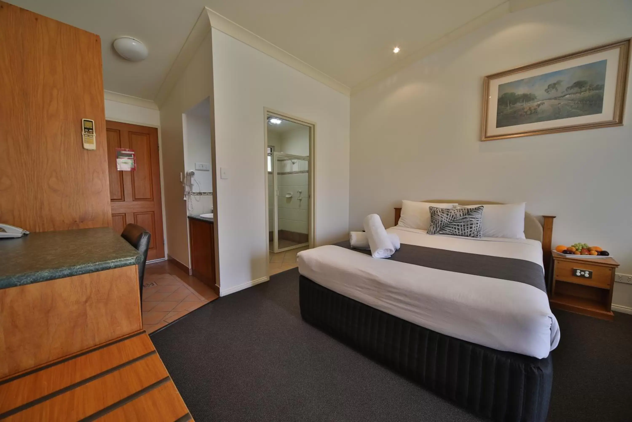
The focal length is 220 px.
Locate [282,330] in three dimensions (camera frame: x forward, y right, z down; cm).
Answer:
(182, -28, 98)

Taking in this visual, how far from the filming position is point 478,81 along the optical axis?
2627 millimetres

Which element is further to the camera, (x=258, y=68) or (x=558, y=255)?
(x=258, y=68)

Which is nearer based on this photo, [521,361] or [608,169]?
[521,361]

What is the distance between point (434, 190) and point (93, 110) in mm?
3344

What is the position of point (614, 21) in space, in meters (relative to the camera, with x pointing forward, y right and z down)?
(1.93, 2.60, -1.65)

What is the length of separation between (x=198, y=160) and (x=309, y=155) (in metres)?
1.58

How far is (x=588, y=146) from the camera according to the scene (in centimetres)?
208

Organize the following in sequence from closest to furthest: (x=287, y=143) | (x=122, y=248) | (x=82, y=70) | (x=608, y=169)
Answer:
(x=122, y=248)
(x=82, y=70)
(x=608, y=169)
(x=287, y=143)

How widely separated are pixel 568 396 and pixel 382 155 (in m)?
2.98

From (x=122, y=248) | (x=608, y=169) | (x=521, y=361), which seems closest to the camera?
(x=122, y=248)

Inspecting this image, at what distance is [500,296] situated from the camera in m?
1.06

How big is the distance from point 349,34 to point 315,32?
0.40 meters

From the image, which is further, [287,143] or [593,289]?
[287,143]

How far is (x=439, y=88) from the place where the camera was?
2.89 metres

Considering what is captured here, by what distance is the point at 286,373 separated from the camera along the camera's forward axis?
1.41m

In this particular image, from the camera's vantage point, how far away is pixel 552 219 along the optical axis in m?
2.22

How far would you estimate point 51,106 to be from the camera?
3.76 ft

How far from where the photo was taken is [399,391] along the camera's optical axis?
128cm

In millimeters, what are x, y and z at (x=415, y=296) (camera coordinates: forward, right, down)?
(1238, 554, 475)

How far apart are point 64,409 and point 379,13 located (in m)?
3.26

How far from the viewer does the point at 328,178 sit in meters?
3.61

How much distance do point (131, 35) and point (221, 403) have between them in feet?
10.8
